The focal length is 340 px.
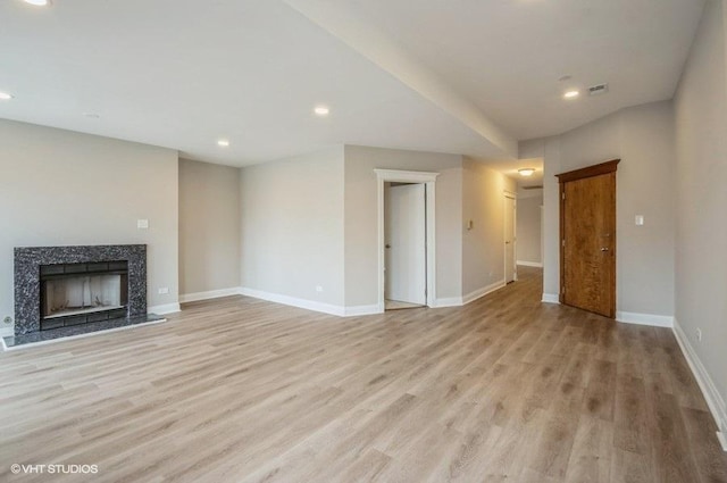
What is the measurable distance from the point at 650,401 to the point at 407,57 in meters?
3.42

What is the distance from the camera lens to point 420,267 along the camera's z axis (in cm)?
583

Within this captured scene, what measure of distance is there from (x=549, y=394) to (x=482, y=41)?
2962mm

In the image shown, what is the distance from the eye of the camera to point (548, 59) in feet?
10.5

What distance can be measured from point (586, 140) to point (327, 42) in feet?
15.5

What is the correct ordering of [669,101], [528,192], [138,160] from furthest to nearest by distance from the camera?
[528,192]
[138,160]
[669,101]

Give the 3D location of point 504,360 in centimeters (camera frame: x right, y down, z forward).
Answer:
(142, 120, 339)

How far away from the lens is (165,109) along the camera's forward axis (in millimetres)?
3719

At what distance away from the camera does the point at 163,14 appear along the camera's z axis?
2.10 meters

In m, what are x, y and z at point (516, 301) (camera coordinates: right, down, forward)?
(2.79, 1.10, 6.16)

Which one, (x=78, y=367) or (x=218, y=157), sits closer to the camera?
(x=78, y=367)

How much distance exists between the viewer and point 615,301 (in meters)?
4.83

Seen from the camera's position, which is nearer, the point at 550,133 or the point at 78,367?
the point at 78,367

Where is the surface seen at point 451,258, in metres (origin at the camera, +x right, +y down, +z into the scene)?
(1.53, 0.30, 5.86)

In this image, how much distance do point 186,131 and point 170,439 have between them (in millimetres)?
3796

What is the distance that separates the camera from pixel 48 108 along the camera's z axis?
3.71 m

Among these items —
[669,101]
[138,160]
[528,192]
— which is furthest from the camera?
[528,192]

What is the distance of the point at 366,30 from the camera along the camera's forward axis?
101 inches

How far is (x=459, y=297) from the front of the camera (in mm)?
5902

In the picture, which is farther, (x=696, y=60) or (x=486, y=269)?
(x=486, y=269)

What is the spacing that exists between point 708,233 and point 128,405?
4.71 m

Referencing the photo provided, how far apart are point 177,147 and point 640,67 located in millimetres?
6093

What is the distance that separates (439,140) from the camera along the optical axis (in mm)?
4887
